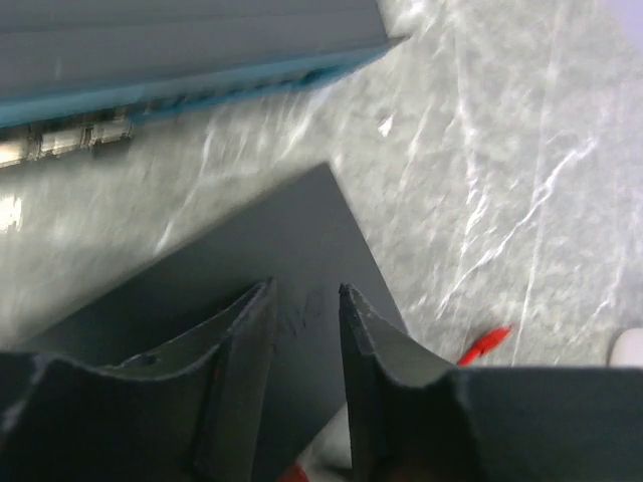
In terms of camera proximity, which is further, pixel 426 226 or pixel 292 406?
pixel 426 226

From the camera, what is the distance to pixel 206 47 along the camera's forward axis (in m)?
0.12

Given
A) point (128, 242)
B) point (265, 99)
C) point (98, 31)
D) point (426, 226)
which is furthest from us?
point (426, 226)

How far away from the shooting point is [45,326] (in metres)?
0.13

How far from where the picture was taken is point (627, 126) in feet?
1.79

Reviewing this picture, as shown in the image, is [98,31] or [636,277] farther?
[636,277]

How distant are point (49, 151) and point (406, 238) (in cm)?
18.7

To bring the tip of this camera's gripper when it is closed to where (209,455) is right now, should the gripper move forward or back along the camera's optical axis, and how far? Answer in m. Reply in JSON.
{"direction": "back", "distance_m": 0.075}

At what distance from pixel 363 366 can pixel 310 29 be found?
0.13 metres

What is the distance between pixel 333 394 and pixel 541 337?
265mm

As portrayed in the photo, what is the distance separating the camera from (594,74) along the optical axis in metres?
0.47

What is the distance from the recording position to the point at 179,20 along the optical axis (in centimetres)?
11.8

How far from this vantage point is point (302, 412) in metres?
0.17

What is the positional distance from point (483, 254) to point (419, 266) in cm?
7.8

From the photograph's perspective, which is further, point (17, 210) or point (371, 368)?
point (17, 210)

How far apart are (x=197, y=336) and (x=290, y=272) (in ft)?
0.29

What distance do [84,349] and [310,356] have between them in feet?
0.29

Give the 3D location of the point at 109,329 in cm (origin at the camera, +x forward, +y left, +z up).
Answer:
(13.5, 7.3, -3.0)

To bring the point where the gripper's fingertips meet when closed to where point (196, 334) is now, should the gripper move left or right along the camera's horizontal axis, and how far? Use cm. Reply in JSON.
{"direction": "left", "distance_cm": 2.3}

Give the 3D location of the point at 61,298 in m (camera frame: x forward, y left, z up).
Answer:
(0.133, 0.089, -0.019)

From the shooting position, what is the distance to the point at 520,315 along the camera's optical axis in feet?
1.09

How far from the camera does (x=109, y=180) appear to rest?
0.14 metres

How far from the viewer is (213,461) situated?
7.8 cm

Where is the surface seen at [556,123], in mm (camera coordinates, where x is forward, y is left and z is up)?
(393, -238, 122)

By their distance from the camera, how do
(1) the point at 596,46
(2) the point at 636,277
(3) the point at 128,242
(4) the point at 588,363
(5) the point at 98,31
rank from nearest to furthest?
(5) the point at 98,31, (3) the point at 128,242, (4) the point at 588,363, (1) the point at 596,46, (2) the point at 636,277

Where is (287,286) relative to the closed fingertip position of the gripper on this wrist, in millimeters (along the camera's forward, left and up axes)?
(25, 8, -1)

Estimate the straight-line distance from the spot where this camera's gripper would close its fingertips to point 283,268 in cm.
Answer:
2.9
